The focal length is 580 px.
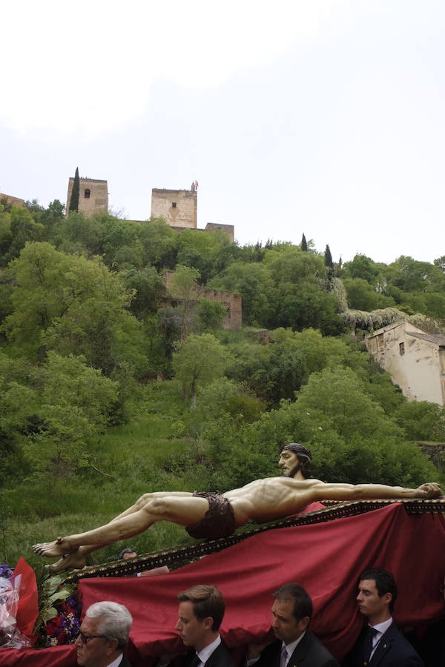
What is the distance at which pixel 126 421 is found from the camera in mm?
29891

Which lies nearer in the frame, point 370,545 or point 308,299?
point 370,545

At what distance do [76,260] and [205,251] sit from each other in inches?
1103

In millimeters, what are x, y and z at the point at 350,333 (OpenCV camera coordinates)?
(11129, -32, 50719)

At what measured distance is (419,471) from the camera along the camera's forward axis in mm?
22828

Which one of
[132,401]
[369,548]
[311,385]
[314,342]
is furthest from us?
[314,342]

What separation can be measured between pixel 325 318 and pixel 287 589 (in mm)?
48149

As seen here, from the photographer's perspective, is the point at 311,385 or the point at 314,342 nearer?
the point at 311,385

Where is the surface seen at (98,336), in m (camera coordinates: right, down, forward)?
(-7.37, 0.15, 34.59)

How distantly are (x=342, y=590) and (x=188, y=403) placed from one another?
98.0 ft

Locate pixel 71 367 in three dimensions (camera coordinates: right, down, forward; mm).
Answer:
(-6564, 1500, 25359)

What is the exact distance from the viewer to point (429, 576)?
4.78 meters

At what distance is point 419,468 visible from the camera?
23031mm

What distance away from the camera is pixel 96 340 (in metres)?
34.5

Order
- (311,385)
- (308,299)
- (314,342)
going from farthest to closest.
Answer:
(308,299) → (314,342) → (311,385)

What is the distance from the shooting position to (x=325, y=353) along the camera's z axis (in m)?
39.9

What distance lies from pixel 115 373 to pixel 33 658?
94.5 feet

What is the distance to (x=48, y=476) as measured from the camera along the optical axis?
2038 centimetres

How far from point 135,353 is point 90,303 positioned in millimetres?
5125

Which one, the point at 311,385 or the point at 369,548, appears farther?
the point at 311,385

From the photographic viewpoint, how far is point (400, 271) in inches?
2886

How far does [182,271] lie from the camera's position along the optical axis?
153 feet

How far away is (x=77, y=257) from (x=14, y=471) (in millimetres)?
22641
